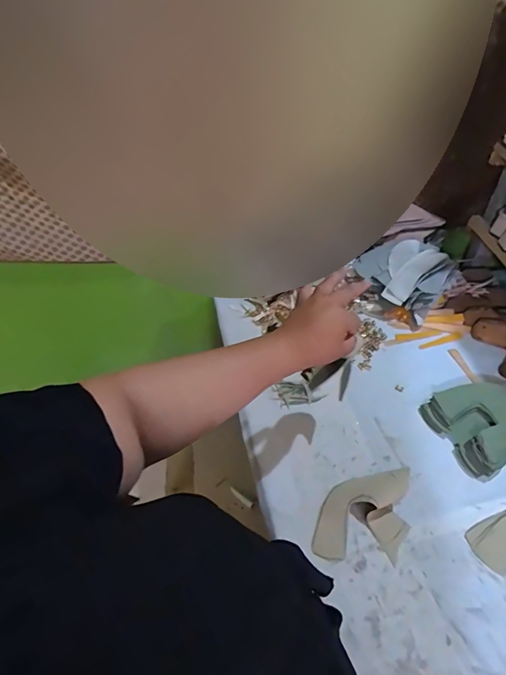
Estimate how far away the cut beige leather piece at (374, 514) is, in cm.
67.2
